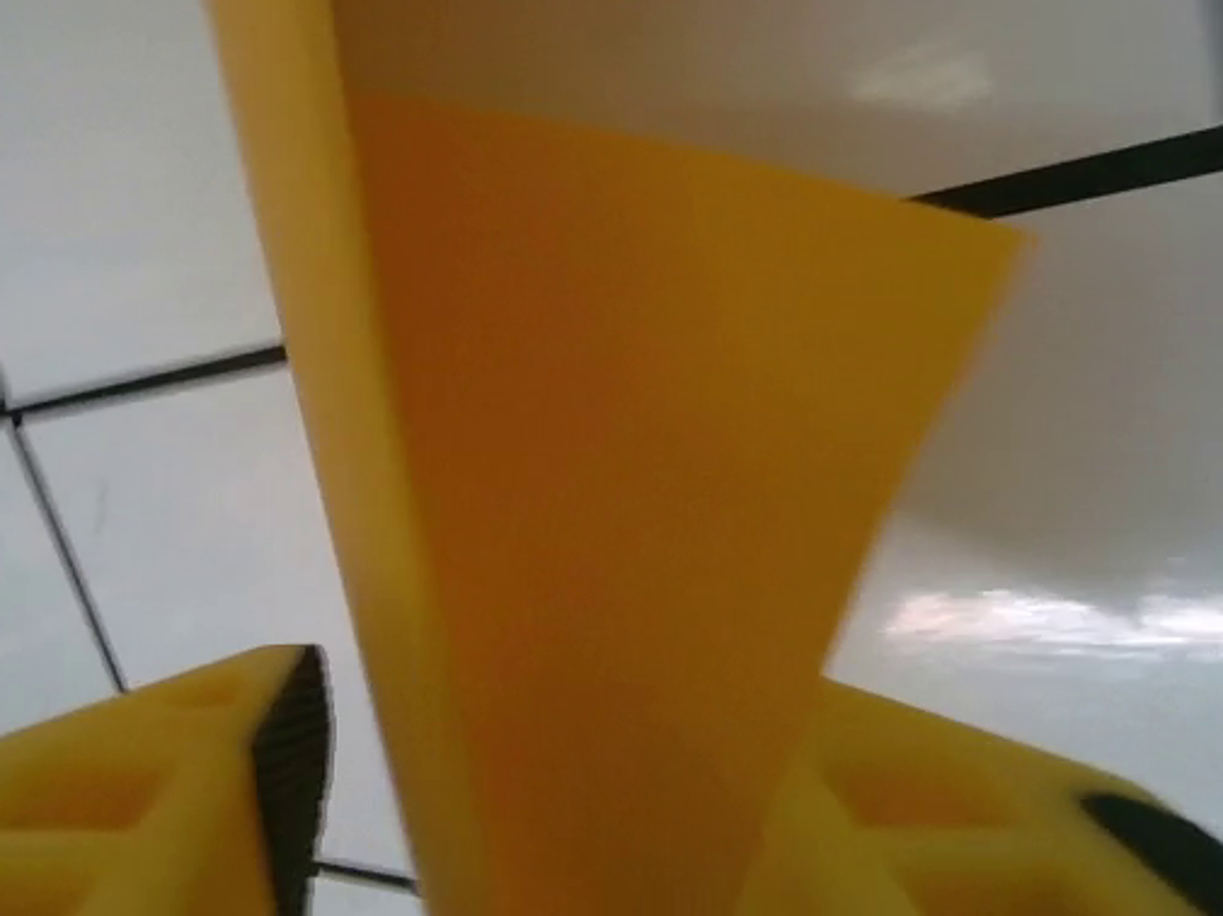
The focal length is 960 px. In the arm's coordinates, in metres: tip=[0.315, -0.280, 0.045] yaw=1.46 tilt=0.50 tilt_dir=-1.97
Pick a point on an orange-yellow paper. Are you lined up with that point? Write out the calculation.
Orange-yellow paper: pixel (621, 381)
Going straight down, the gripper lands at: (583, 580)
Offset right in the image ≈ 0.000 m
Offset up in the image ≈ 0.022 m
Image right, in the arm's axes = (cos(yaw), sin(yaw)) = (cos(1.46), sin(1.46)) = (0.111, 0.994)
Image up, in the arm's axes = (-sin(yaw), cos(yaw)) = (-0.994, 0.111)
Move = offset right · image right + offset up · image up = 0.000 · (0.111, 0.994) + 0.022 · (-0.994, 0.111) = (-0.022, 0.002) m
Goal = tip + move = (0.315, -0.280) + (-0.022, 0.002) = (0.293, -0.278) m
Length of the move = √((-0.022)² + 0.002²) = 0.022 m
Lined up (within 0.02 m)? 0.022 ≥ 0.02, so no
